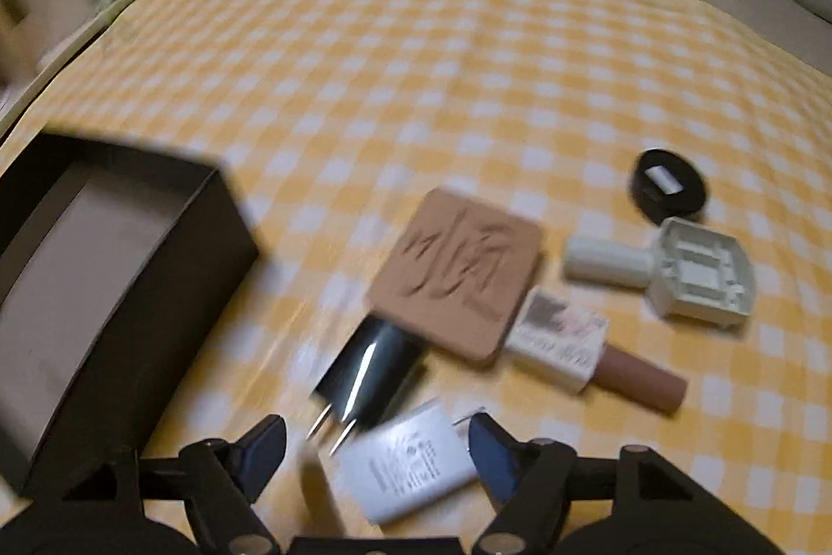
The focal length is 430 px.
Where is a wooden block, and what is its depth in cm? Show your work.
Location: (455, 278)
Edge pixels: (397, 243), (520, 300)
Size in pixels = √((520 - 397)² + (300 - 243)²) = 136 px
Real size ≈ 6.5 cm
Distance from the camera = focal length × real size / size in pixels = 430 × 6.5 / 136 = 20.6 cm
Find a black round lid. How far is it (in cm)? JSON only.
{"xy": [666, 187], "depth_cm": 19.5}
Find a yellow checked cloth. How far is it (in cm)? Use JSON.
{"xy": [349, 85], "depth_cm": 29.7}
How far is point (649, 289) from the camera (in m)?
0.184
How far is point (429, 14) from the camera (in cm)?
32.9
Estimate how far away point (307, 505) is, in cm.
17.6
